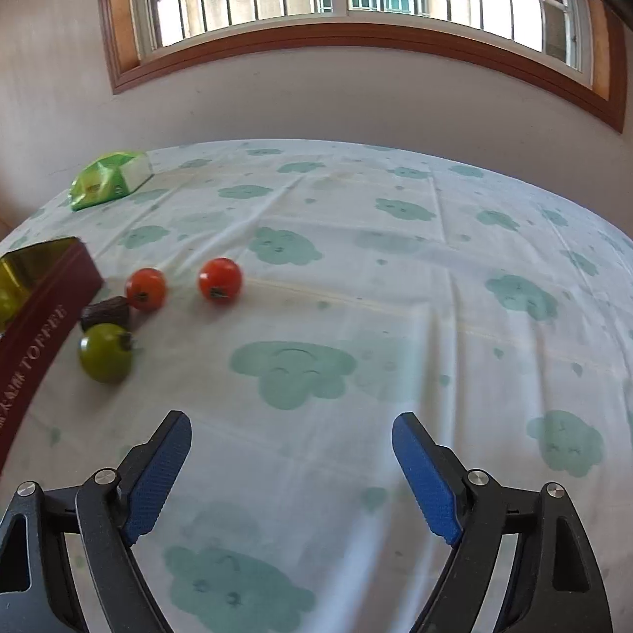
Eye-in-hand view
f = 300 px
Could you tell me the width of the red tomato at column 219, row 275?
A: 3 cm B: 5 cm
Answer:
A
how far is it the red tomato at column 219, row 275 to the dark fruit at column 110, row 311
A: 8 cm B: 5 cm
Answer:
A
